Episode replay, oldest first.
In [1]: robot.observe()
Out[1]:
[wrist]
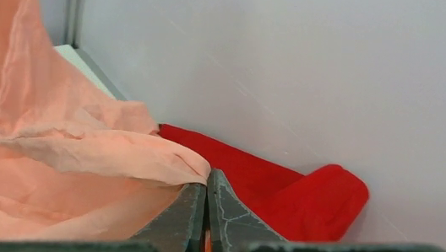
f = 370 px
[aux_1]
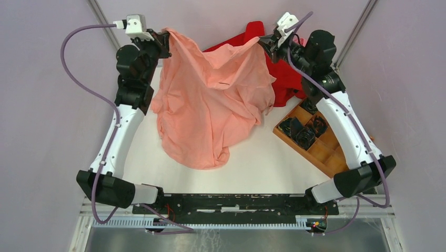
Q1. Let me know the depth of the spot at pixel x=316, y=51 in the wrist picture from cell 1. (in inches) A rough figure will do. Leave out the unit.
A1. 20

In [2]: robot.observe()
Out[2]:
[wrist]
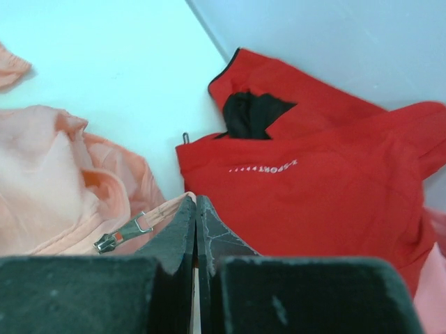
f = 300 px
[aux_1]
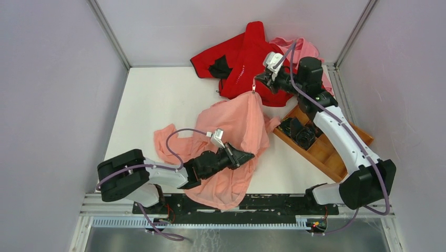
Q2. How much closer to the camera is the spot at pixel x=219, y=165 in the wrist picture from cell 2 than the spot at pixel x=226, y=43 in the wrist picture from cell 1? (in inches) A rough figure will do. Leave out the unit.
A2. 7

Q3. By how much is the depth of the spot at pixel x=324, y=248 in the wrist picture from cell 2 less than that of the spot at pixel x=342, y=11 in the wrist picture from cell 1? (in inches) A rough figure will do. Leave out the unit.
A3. 5

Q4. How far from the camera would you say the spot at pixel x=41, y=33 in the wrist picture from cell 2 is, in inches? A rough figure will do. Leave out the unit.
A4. 20

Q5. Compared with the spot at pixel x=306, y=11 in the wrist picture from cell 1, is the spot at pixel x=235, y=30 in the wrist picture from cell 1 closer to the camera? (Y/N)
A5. N

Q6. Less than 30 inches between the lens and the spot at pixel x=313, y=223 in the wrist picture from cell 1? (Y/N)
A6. Y

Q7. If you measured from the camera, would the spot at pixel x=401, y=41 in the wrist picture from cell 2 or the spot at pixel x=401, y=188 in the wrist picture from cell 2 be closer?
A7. spot at pixel x=401, y=188 in the wrist picture from cell 2

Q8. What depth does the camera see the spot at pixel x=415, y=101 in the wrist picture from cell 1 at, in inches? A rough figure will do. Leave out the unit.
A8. 18

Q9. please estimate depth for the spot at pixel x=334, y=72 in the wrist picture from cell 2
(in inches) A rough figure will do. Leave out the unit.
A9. 21

